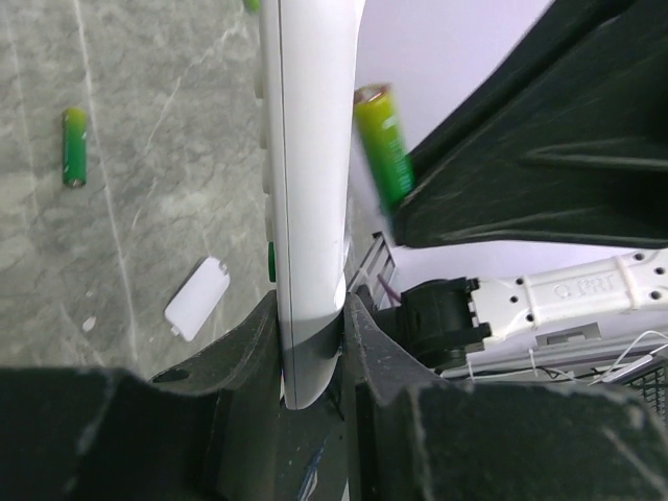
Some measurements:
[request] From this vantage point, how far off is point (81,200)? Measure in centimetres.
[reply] 21.8 centimetres
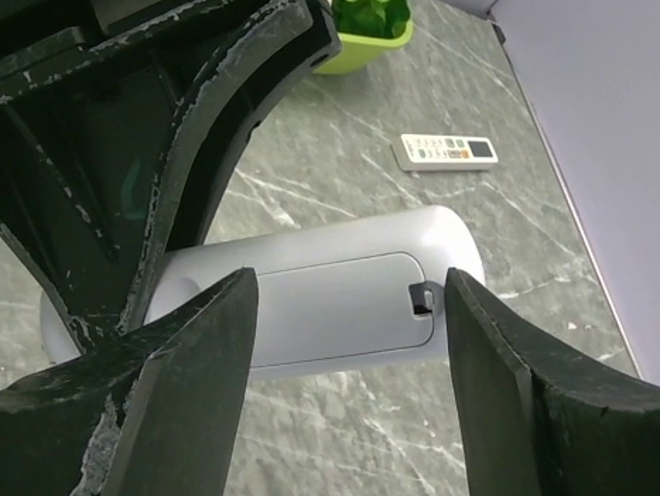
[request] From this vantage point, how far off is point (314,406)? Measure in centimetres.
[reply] 41.5 centimetres
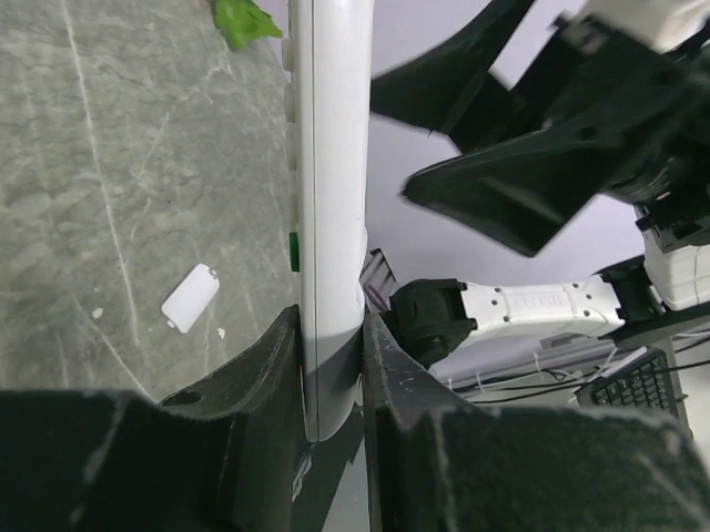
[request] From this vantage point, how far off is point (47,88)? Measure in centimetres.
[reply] 29.0 centimetres
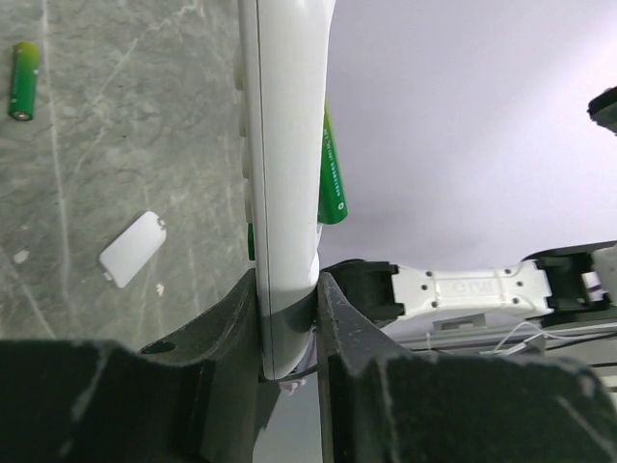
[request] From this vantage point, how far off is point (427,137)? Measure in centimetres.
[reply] 64.8 centimetres
